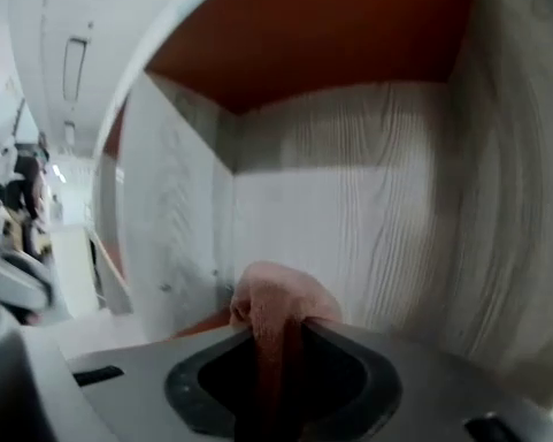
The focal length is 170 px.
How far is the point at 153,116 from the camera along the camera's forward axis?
0.14 m

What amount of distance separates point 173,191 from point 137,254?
0.07 meters

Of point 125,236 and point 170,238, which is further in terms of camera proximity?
point 170,238

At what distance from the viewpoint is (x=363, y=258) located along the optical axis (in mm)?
145

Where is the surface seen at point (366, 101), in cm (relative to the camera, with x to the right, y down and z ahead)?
(8.2, -11.4, 13.7)

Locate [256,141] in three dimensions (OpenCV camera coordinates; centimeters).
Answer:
(-2.4, -9.9, 20.7)

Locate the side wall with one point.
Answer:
[509,199]

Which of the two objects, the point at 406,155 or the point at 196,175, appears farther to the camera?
the point at 196,175

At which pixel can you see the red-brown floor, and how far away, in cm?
(205, 322), 19.5 cm

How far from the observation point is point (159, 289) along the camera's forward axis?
0.15m

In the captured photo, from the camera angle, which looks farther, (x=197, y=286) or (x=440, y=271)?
(x=197, y=286)

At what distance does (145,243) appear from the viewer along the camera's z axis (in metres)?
0.14

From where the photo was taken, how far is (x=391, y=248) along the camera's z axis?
0.13 meters

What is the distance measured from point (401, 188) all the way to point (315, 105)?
0.12m

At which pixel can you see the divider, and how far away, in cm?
[183, 234], 17.3 cm

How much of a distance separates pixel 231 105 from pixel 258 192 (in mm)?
117

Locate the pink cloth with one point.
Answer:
(278, 290)

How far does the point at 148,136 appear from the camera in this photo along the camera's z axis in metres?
0.14

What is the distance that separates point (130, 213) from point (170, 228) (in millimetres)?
42

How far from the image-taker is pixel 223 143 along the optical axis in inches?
8.28

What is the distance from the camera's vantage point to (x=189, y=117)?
6.53 inches
